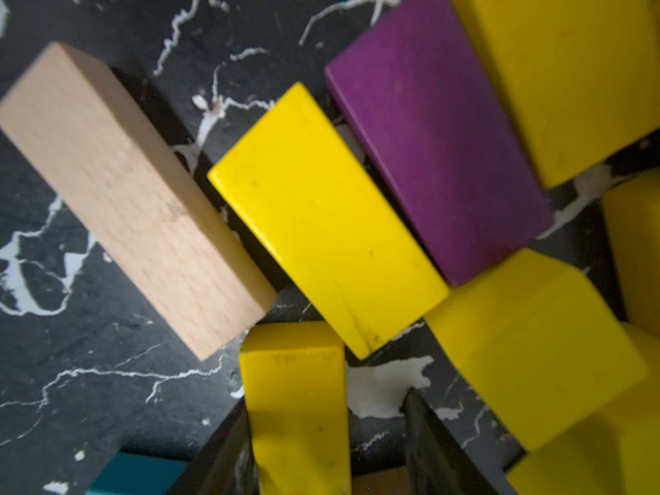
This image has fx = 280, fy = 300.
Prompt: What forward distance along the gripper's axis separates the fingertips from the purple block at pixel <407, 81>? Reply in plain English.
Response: 0.7 cm.

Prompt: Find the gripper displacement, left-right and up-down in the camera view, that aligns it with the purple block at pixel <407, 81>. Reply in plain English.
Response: Shift it 1.6 cm right and 9.2 cm up.

